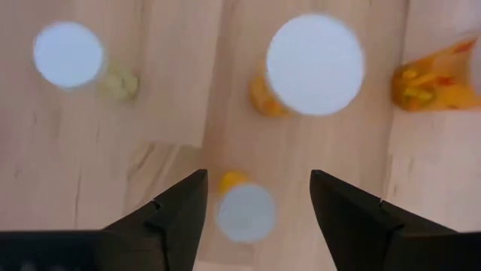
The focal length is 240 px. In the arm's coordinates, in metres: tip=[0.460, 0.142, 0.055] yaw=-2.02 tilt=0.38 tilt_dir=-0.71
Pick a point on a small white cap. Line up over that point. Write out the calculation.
Small white cap: pixel (314, 75)
Going straight down, the gripper lands at: (246, 164)
Error right in the picture ≈ 0.021 m
Error up in the picture ≈ 0.044 m
Picture right, in the arm's axes = (cos(yaw), sin(yaw)) = (cos(-2.02), sin(-2.02)) = (-0.434, -0.901)
Picture up, in the arm's axes = (-sin(yaw), cos(yaw)) = (0.901, -0.434)
Move = error right × picture right + error up × picture up = 0.021 × (-0.434, -0.901) + 0.044 × (0.901, -0.434) = (0.031, -0.038) m
New position = tip + move = (0.460, 0.142) + (0.031, -0.038) = (0.491, 0.104) m
Length of the move = √(0.031² + (-0.038)²) = 0.049 m
Lined up already (within 0.02 m)? 0.049 ≥ 0.02, so no
